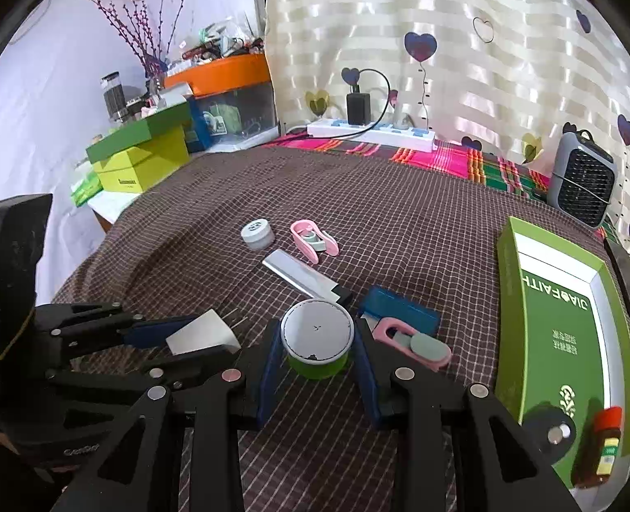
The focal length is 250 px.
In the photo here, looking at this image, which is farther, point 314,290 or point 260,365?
point 314,290

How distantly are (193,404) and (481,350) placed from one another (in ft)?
0.548

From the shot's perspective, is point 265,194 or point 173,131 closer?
point 265,194

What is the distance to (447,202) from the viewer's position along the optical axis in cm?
26.6

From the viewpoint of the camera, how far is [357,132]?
430 mm

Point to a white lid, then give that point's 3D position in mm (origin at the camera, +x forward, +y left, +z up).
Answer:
(317, 340), at (107, -1, -37)

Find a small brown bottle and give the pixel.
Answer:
(603, 447)

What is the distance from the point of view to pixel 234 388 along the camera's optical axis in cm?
6.8

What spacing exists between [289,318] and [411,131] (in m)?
0.444

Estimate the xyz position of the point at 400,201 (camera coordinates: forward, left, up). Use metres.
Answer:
(0.270, -0.097, 0.062)

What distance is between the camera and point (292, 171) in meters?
0.349

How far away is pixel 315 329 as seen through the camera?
0.111 metres

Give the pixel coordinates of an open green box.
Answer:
(562, 316)

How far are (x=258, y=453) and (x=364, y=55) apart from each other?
2.063ft

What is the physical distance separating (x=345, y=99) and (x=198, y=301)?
21.40 inches

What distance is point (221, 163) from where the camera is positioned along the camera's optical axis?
1.366 feet

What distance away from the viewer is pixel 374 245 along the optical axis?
0.712 feet

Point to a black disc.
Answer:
(550, 432)

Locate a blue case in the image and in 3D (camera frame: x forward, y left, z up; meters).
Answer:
[398,308], at (0.154, -0.053, -0.033)

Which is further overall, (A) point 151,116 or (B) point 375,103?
(B) point 375,103

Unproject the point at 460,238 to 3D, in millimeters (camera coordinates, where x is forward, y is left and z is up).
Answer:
(218, -142, 18)

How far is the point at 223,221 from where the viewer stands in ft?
0.895
